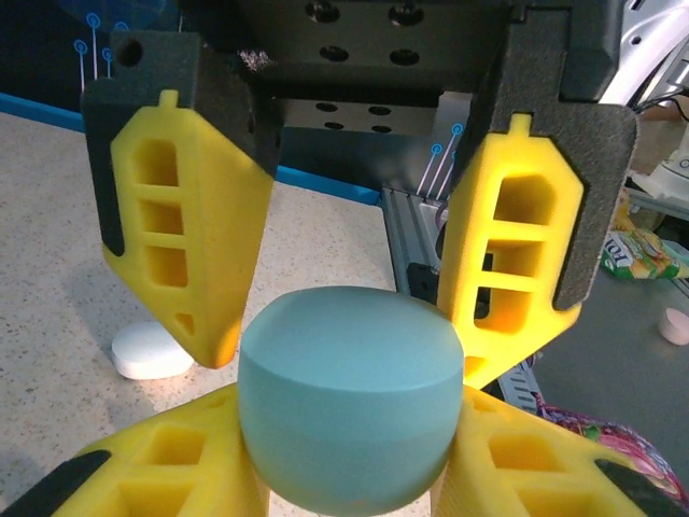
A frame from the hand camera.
<question>Tell me how far into the scene the spot at pixel (x=648, y=255) sits, measured from the camera. Roughly is fine.</question>
<answer>696 mm</answer>
<question>How far does the spot at pixel (x=608, y=147) lie from the point of view of this shot? Roughly is fine.</question>
<answer>74 mm</answer>
<question>What is the distance between the camera and the spot at pixel (x=182, y=232)? Roughly is fine.</question>
<answer>101 mm</answer>
<question>How much farther away does the spot at pixel (x=253, y=205) sit than the spot at pixel (x=461, y=215)? Roughly is fine.</question>
<answer>33 mm</answer>
